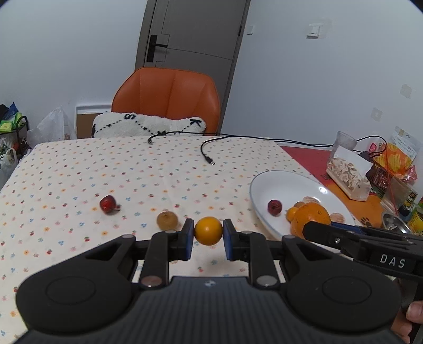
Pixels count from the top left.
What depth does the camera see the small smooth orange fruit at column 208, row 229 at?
5.3 inches

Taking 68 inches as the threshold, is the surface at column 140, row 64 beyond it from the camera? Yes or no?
no

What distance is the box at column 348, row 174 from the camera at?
17.5 inches

